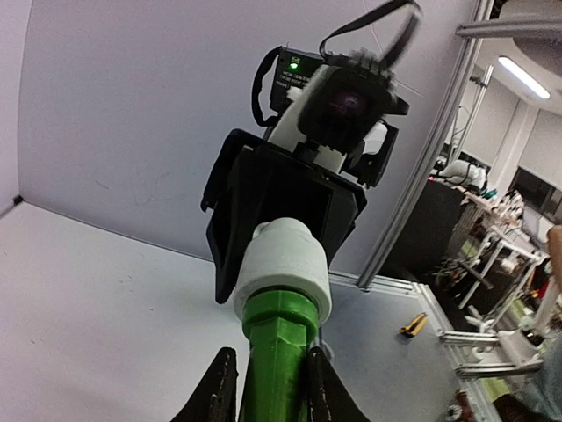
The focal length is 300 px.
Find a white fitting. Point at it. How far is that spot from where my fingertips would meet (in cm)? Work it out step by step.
Where the fingertips would meet: pixel (274, 357), depth ≈ 9.4 cm
White fitting: pixel (284, 257), depth ≈ 10.5 cm
Ahead = object depth - fingertip depth = 10.5 - 9.4 = 1.1 cm
Right of the fingertips ≈ 0.3 cm
Down from the fingertips ≈ -3.4 cm
Total distance = √(ahead² + right² + down²) = √(1.1² + 0.3² + (-3.4)²) = 3.6 cm
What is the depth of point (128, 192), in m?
0.681
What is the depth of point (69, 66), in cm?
54.2
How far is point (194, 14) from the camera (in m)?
0.515
